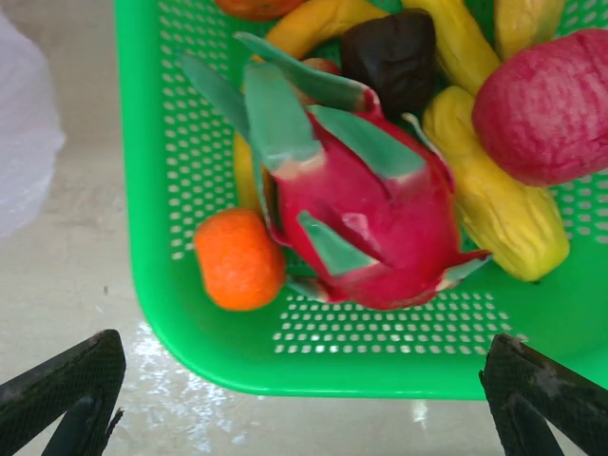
The distance between the lens and the point at (x=271, y=180) is 204 mm.
Between the point at (x=93, y=347) and the yellow bananas at pixel (x=494, y=210), the lens is nearest to the point at (x=93, y=347).
The distance between the lens and the point at (x=378, y=95) is 213 mm.
The yellow bananas at pixel (x=494, y=210) lies at a distance from the point at (x=378, y=95) of about 93 mm.
